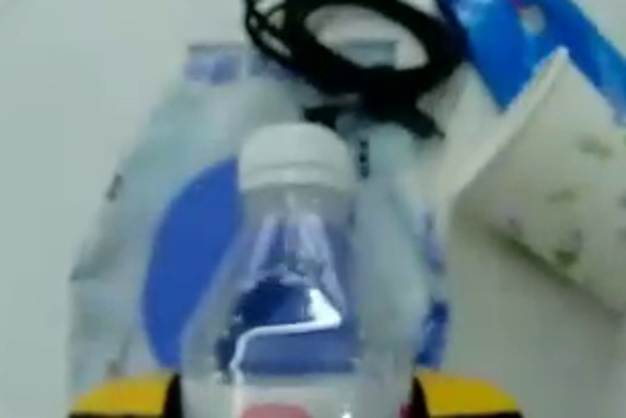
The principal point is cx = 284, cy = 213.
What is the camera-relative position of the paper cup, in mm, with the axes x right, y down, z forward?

(88, -5, 117)

